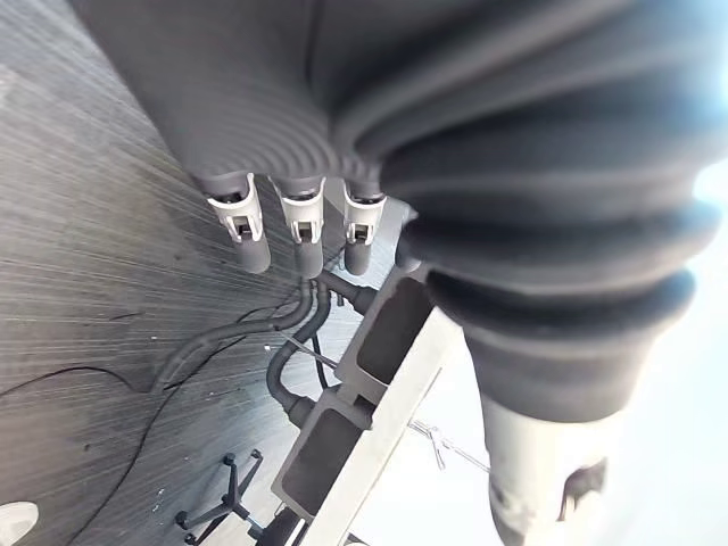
What is the direct line distance between the surface at (504, 471) and the surface at (468, 198)? 3.7 inches
The surface at (305, 174) is less than 3.7 inches from camera, true? yes
quick q: the surface at (648, 259) farther from cam than the surface at (504, 471)? no
From where the camera is, is the surface at (468, 198) the more distant one compared to the surface at (256, 253)? no
